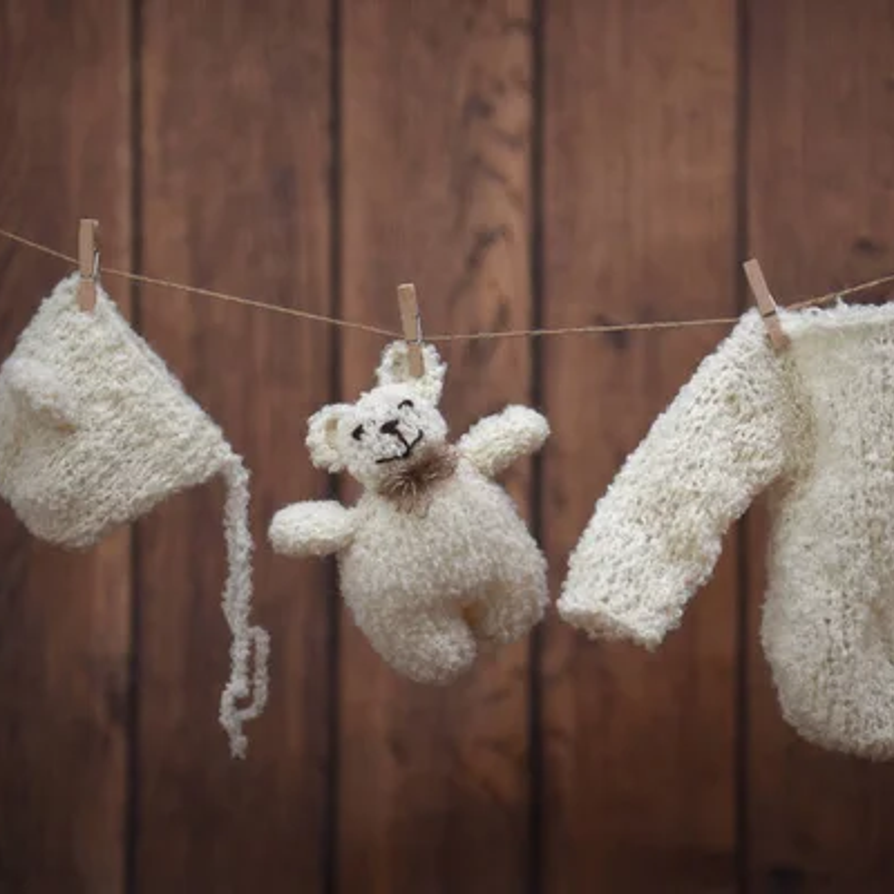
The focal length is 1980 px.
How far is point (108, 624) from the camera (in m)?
1.470
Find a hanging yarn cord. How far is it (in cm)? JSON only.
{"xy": [240, 617], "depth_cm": 127.6}
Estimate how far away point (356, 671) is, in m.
1.448
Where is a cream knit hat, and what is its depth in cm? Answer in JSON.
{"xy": [117, 454], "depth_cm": 124.2}
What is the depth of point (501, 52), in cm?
141.5
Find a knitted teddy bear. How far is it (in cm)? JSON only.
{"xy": [423, 521], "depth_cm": 118.5}
